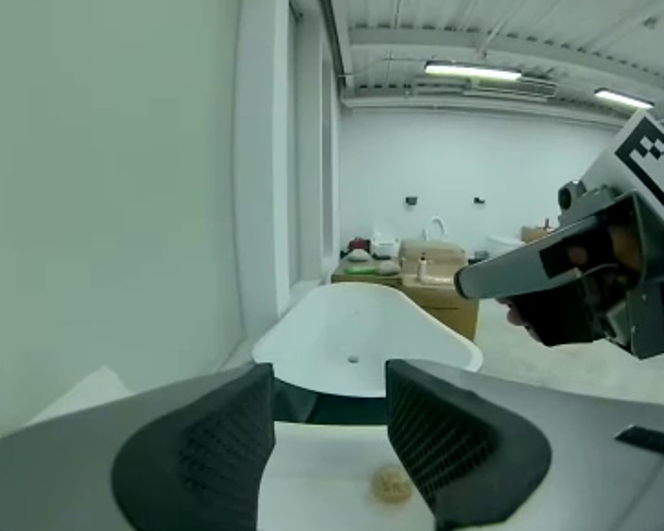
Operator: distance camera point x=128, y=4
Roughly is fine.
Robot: Depth: 35 cm.
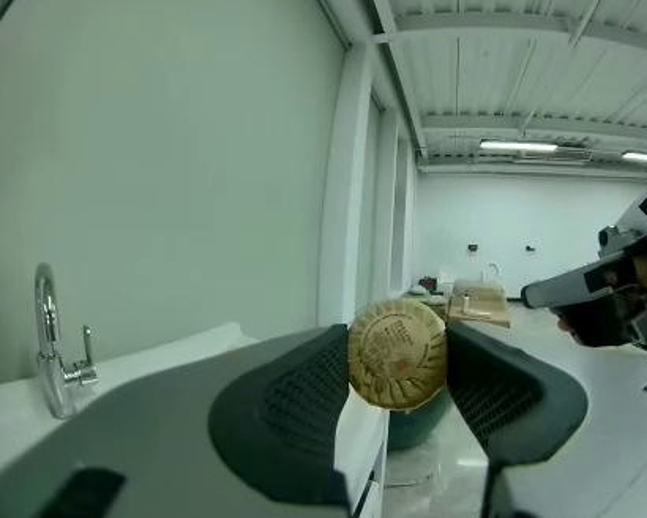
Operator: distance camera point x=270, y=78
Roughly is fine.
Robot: Depth: 85 cm.
